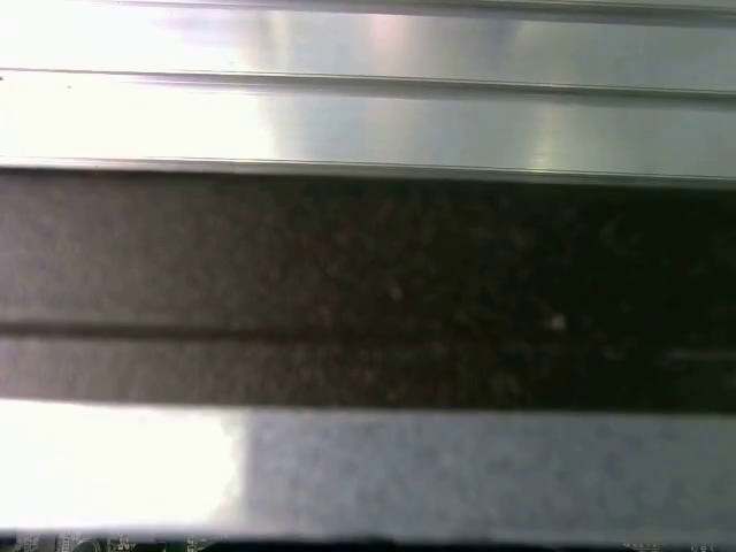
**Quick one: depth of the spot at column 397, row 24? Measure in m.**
0.21 m.

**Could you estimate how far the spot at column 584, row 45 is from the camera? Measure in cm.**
21 cm.

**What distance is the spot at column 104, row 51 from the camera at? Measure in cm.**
21 cm.

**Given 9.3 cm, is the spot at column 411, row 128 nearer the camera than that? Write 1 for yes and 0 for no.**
0

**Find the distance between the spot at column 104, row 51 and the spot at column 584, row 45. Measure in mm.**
227 mm.

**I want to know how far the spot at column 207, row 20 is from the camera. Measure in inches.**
8 in.

